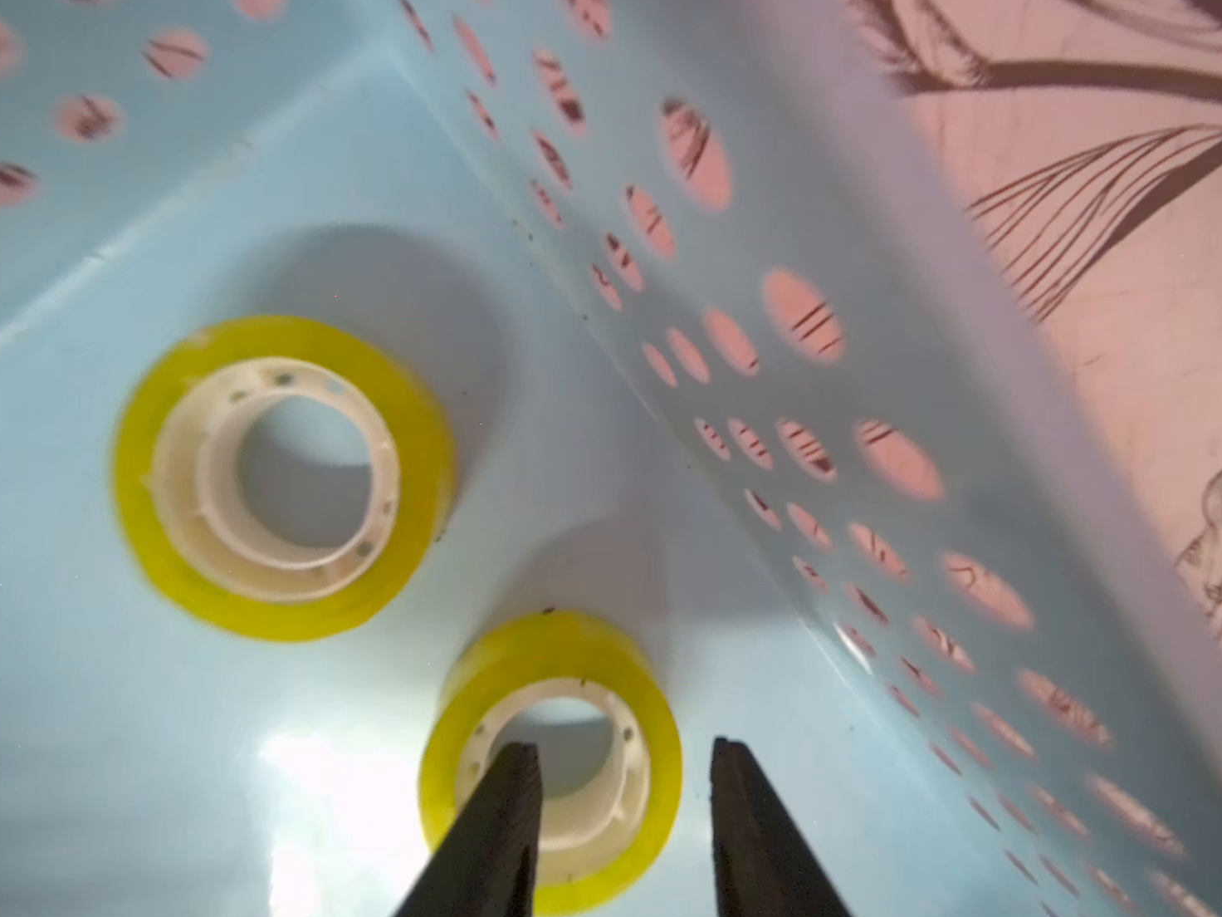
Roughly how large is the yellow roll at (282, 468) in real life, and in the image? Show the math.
True span: about 4.8 cm
Edges: (188, 610), (365, 344)
Span in the image = sqrt((365 - 188)^2 + (610 - 344)^2) = 320 px
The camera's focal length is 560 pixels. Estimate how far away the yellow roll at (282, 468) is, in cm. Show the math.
Distance = focal length * true span / span in the image = 560 * 4.8 / 320 = 8.4 cm
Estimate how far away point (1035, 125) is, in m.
0.121
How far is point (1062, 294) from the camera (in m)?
0.125
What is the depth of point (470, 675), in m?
0.097
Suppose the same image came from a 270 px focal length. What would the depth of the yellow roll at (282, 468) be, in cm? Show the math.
Distance = focal length * true span / span in the image = 270 * 4.8 / 320 = 4.0 cm
